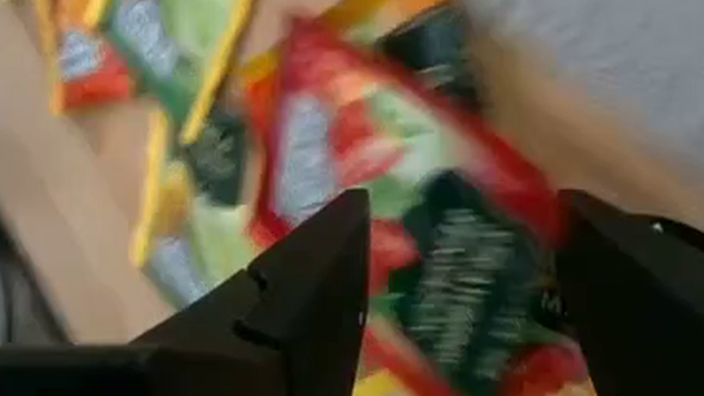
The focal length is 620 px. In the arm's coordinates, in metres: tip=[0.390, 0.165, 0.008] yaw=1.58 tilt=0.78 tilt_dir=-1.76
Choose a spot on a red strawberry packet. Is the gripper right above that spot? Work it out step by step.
Red strawberry packet: pixel (372, 134)
Going straight down, the gripper lands at: (485, 208)
Gap right in the image ≈ -0.028 m
Gap up in the image ≈ 0.009 m
Image right, in the arm's axes = (cos(yaw), sin(yaw)) = (cos(1.58), sin(1.58)) = (-0.009, 1.000)
Image up, in the arm's axes = (-sin(yaw), cos(yaw)) = (-1.000, -0.009)
Move = gap right × image right + gap up × image up = -0.028 × (-0.009, 1.000) + 0.009 × (-1.000, -0.009) = (-0.009, -0.028) m
Goal = tip + move = (0.390, 0.165) + (-0.009, -0.028) = (0.381, 0.137) m
Length of the move = √((-0.009)² + (-0.028)²) = 0.029 m
Lined up (within 0.02 m)? 0.029 ≥ 0.02, so no
